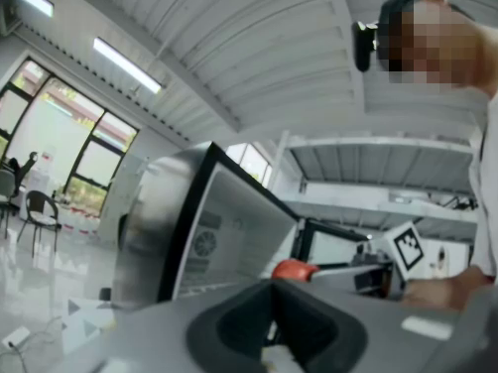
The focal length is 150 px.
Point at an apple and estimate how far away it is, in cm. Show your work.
Pixel: (295, 271)
Edges: (274, 267), (315, 272)
Size in the image = √((315 − 274)² + (272 − 267)²) = 41 px
True size ≈ 5.3 cm
Depth = focal length × true size / size in the image = 150 × 5.3 / 41 = 19.4 cm
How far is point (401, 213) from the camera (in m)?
0.602
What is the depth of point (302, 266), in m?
0.182
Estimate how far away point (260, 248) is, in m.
0.532
